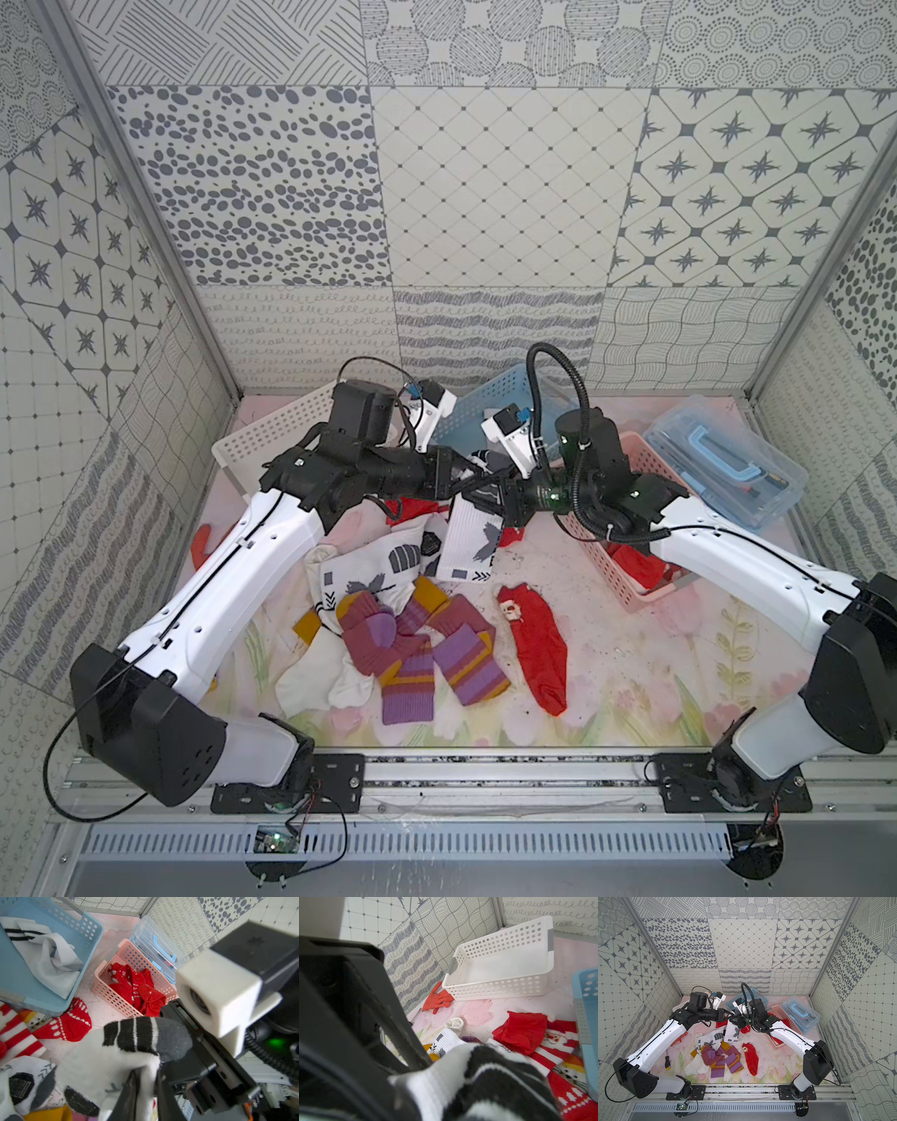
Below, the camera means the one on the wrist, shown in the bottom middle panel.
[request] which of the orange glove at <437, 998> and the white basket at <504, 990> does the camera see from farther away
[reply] That's the orange glove.
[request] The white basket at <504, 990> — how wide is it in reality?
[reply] Something like 30.3 centimeters.
